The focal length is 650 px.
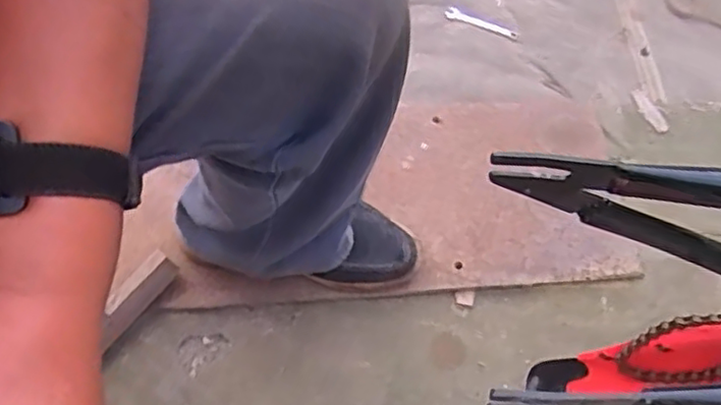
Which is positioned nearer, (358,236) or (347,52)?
(347,52)

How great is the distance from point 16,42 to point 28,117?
0.03 meters

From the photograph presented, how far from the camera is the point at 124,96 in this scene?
0.29 m

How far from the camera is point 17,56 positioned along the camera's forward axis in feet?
0.85

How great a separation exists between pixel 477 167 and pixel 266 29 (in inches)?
20.88

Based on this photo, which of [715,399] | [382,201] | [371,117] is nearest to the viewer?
[715,399]

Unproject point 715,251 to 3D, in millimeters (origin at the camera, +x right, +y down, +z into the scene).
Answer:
(207, 29, 375)

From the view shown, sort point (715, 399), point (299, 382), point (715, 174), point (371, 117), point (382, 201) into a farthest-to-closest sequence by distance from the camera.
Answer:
point (382, 201)
point (299, 382)
point (371, 117)
point (715, 174)
point (715, 399)

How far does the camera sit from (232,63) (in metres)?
0.33

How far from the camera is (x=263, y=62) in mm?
328

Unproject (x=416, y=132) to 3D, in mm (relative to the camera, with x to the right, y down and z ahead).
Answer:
(71, -89, 831)

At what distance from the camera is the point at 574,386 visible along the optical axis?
61.6 centimetres

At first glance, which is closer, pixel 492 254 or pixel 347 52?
pixel 347 52

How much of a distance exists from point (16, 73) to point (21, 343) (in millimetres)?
103

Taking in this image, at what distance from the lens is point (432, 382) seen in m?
0.70

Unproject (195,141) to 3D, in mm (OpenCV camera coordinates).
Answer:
(-94, -35, 375)

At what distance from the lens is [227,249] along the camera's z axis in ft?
2.15

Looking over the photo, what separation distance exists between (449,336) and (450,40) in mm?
419

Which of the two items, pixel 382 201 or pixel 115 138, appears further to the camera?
pixel 382 201

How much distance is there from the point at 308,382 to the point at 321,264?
0.418 feet

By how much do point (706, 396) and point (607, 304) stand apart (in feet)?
1.58

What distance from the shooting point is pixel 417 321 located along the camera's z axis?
733 millimetres

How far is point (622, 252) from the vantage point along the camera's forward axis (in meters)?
0.74
